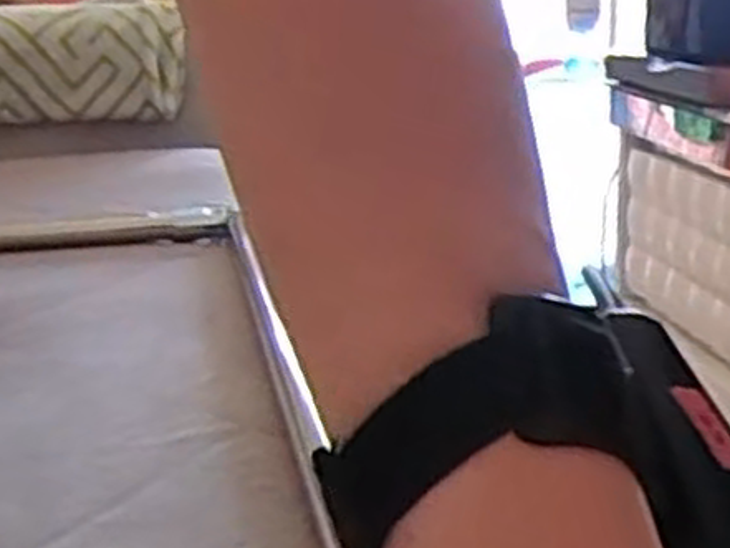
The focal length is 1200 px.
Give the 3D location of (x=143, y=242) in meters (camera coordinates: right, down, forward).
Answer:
(-0.200, -0.028, 1.075)

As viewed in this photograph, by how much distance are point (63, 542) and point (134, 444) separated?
4.38 inches

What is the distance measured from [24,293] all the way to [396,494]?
74.9 cm

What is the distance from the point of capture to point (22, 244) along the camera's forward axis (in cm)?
107.3

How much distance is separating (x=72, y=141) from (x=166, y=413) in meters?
0.807

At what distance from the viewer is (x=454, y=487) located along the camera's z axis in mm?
238

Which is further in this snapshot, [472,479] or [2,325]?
[2,325]

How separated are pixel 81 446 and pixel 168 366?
125 millimetres

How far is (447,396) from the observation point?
25.2 cm

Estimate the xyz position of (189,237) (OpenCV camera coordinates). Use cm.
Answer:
(-16.1, -3.4, 109.4)

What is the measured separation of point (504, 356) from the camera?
0.835 ft

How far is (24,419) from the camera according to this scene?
0.691 metres

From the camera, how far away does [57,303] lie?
3.027 ft

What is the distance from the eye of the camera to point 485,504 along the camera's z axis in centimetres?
23.6

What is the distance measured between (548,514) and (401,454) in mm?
33

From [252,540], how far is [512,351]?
315 millimetres

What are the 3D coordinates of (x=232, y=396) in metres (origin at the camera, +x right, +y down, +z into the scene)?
(-0.079, 0.072, 0.715)

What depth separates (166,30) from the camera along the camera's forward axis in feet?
4.980

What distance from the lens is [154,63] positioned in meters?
1.501
